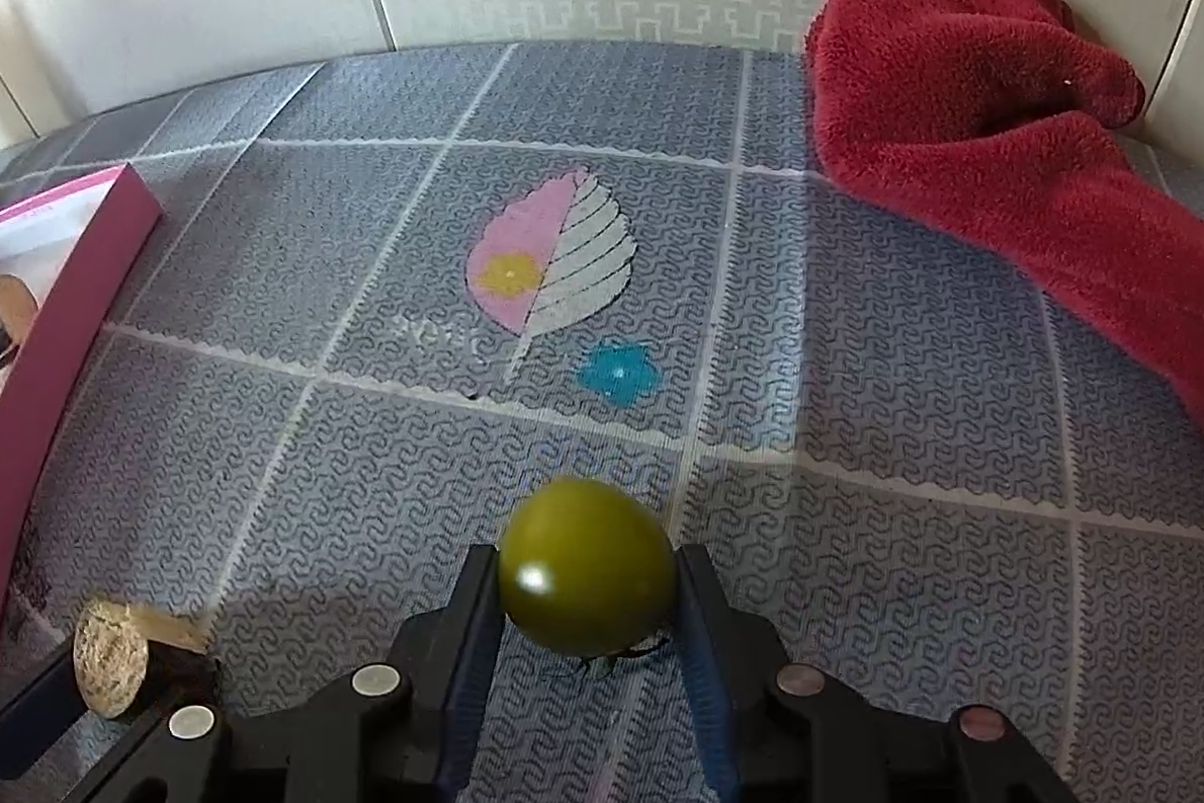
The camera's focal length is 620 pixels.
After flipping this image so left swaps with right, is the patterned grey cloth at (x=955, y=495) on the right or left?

Left

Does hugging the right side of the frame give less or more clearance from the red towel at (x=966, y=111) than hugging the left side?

Less

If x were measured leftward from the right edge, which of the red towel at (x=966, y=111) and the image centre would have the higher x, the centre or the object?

The centre

